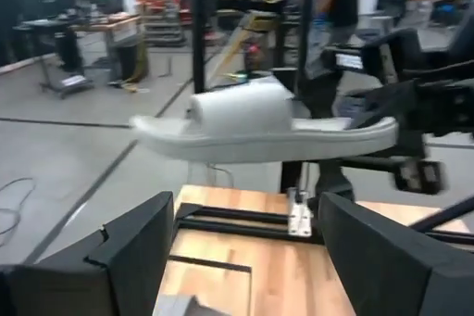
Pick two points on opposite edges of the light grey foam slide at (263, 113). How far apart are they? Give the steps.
Actual span: about 6.8 cm
Endpoints: (262, 82), (265, 162)
Apparent span = sqrt((265 - 262)^2 + (162 - 82)^2) = 80 px
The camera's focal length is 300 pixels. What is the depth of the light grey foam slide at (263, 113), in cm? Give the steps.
Distance = focal length * actual span / apparent span = 300 * 6.8 / 80 = 25.5 cm
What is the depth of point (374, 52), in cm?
34.4
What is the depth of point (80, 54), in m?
4.583
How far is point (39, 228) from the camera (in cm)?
209.9
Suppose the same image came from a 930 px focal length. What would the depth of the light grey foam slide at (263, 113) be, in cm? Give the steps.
Distance = focal length * actual span / apparent span = 930 * 6.8 / 80 = 79.0 cm
